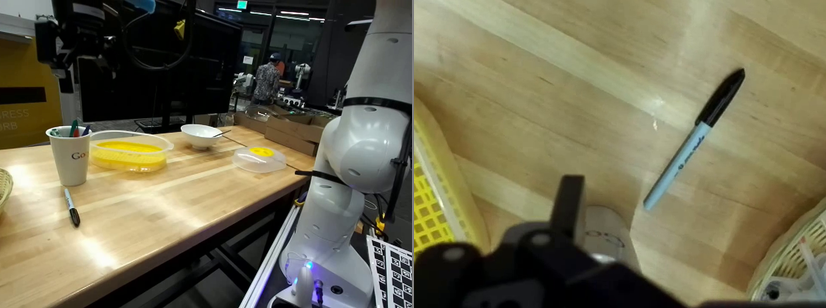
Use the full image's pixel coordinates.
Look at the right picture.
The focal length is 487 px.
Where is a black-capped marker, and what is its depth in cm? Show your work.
Pixel: (692, 143)
Opposite edges: (644, 207), (742, 68)
Size in the image = √((742 - 644)² + (207 - 68)²) = 170 px
Real size ≈ 14.1 cm
Depth = focal length · real size / size in the image = 487 · 14.1 / 170 = 40.4 cm
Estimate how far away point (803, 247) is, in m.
0.399
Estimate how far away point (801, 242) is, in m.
0.399
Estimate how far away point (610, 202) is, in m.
0.419
